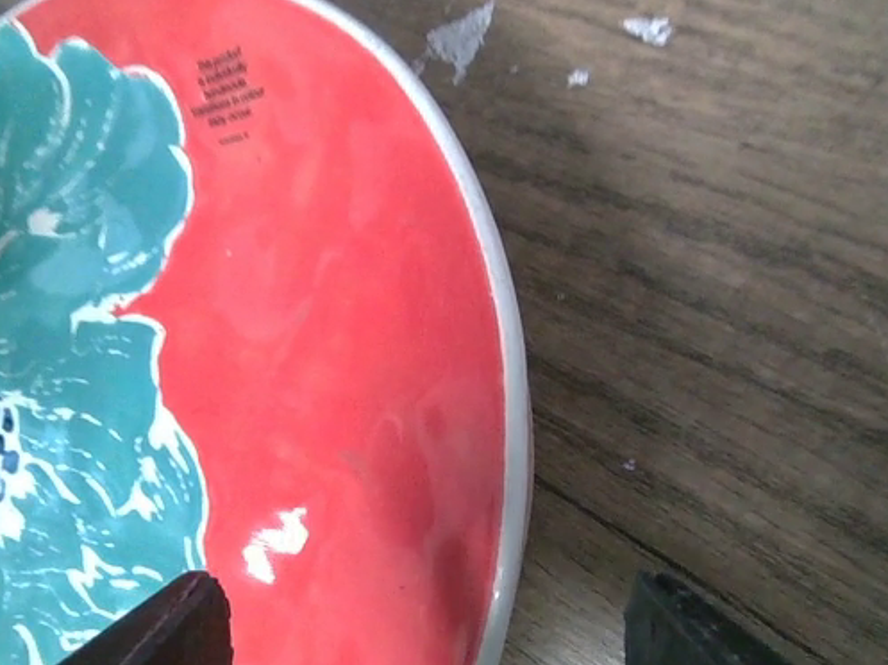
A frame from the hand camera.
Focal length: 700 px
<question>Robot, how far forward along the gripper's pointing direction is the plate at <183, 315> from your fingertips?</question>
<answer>About 0.077 meters along the axis.</answer>
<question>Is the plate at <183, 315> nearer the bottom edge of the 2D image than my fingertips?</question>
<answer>No.</answer>
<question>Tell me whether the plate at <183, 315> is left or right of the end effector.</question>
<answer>Should be left.</answer>
